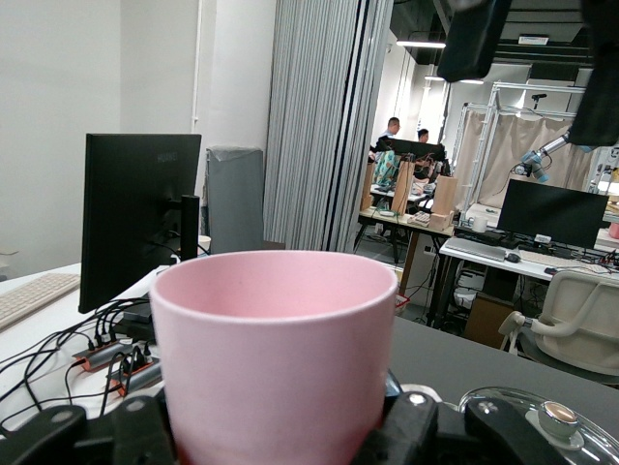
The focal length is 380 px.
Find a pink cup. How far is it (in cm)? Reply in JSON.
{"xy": [274, 338], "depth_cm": 7.9}
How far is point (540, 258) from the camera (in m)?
2.157
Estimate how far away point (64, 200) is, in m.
2.164
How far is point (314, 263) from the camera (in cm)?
13.9
